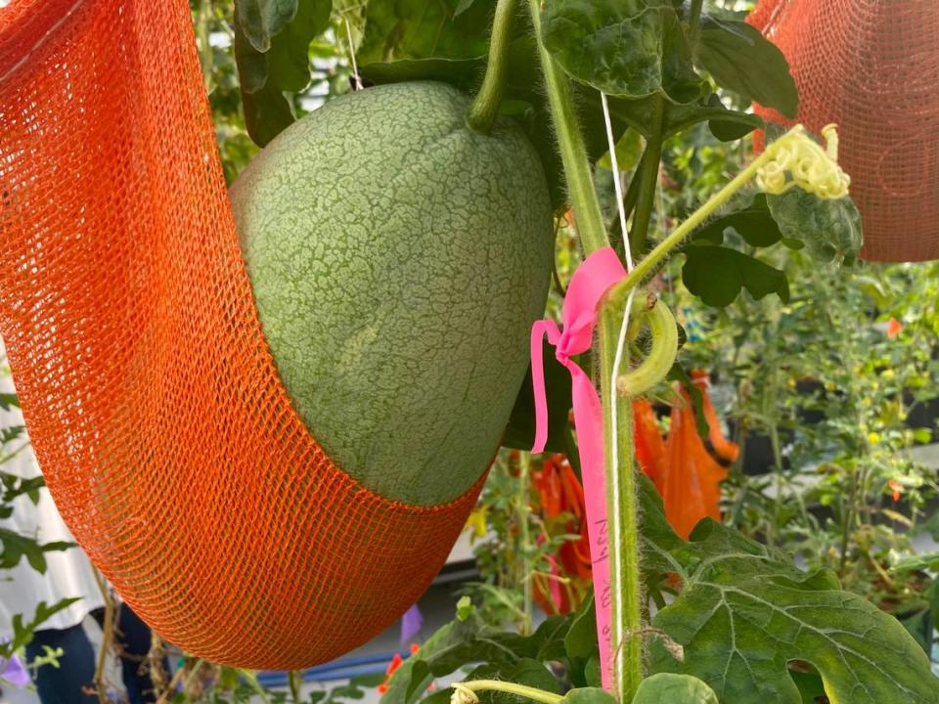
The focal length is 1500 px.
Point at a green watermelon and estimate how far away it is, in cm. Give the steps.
Location: (398, 282)
Opposite edges: (380, 88), (419, 505)
Size in pixels = √((419 − 380)² + (505 − 88)²) = 419 px
Real size ≈ 19.1 cm
Depth = focal length × real size / size in pixels = 1500 × 19.1 / 419 = 68.4 cm
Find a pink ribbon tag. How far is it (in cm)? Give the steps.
Location: (586, 419)
Opposite edges: (578, 267), (605, 685)
Size in pixels = √((605 − 578)² + (685 − 267)²) = 419 px
Real size ≈ 16.8 cm
Depth = focal length × real size / size in pixels = 1500 × 16.8 / 419 = 60.1 cm
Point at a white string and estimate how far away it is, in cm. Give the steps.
Location: (615, 362)
Opposite edges: (603, 96), (615, 671)
Size in pixels = √((615 − 603)² + (671 − 96)²) = 575 px
Real size ≈ 21.3 cm
Depth = focal length × real size / size in pixels = 1500 × 21.3 / 575 = 55.6 cm
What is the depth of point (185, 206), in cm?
70.9
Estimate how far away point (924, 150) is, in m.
0.850
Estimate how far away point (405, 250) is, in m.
0.672
